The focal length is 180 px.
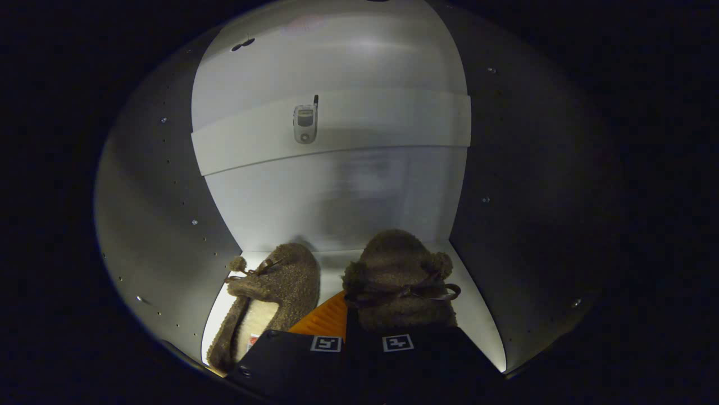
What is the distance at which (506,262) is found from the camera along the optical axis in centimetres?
12.7

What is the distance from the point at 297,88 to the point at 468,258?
0.291 meters

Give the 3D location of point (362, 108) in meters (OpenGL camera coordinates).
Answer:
(-0.002, 0.109, -0.150)

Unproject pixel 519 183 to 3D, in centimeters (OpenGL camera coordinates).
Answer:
(12.6, 2.5, -10.8)

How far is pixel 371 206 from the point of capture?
0.217 metres

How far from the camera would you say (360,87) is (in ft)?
0.446

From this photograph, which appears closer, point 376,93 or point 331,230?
point 376,93

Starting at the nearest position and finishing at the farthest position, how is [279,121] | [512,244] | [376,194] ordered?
[512,244]
[279,121]
[376,194]

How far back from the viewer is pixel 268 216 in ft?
0.729

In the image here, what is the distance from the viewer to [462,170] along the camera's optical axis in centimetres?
19.0

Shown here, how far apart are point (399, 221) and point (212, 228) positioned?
10.44 inches

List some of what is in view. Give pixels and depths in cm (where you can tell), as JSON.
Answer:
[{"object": "pale back panel", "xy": [337, 197], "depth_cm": 20.8}, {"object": "shoe cabinet", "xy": [163, 225]}, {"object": "white cabinet floor", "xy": [477, 315], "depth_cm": 14.0}, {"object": "white shelf", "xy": [382, 126], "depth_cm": 16.1}, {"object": "small silver flip phone", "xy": [305, 122], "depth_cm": 15.5}]

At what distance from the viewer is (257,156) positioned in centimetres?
17.1

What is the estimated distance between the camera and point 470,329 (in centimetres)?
12.7

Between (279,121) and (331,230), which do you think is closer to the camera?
(279,121)

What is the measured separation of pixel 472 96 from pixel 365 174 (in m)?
0.158

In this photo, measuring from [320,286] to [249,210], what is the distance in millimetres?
147

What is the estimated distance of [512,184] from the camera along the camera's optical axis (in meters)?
0.117
